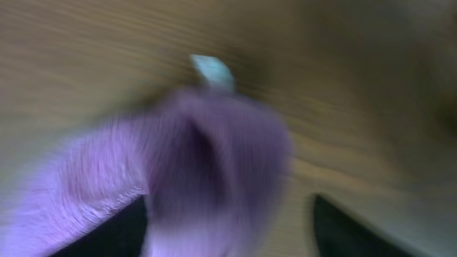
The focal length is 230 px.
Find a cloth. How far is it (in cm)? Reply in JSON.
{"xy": [194, 153], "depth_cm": 22.9}
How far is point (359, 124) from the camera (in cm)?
24.7
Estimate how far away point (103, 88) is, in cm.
21.6
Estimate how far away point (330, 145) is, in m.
0.245
